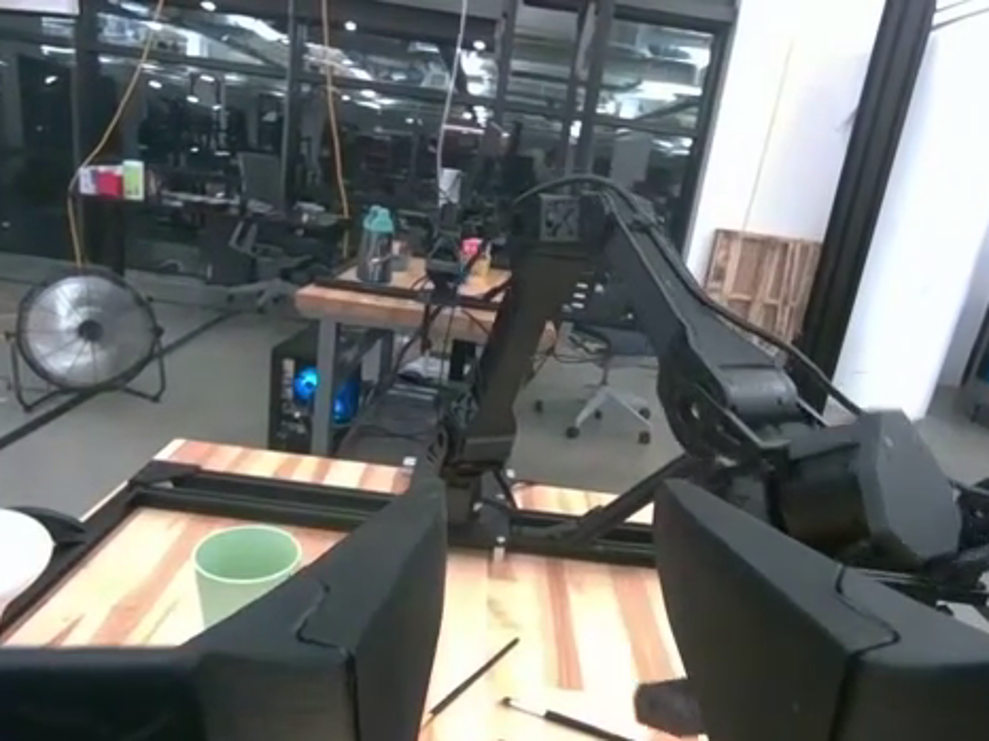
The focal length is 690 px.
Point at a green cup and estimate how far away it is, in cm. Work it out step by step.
Position in the image: (247, 559)
Edge pixels: (197, 589), (287, 533)
Apparent span = sqrt((287 - 197)^2 + (589 - 533)^2) = 106 px
Actual span: about 8.1 cm
Distance from the camera = focal length * actual span / apparent span = 690 * 8.1 / 106 = 52.7 cm
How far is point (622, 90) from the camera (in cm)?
440.5
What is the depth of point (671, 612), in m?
0.097
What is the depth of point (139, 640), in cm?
57.9
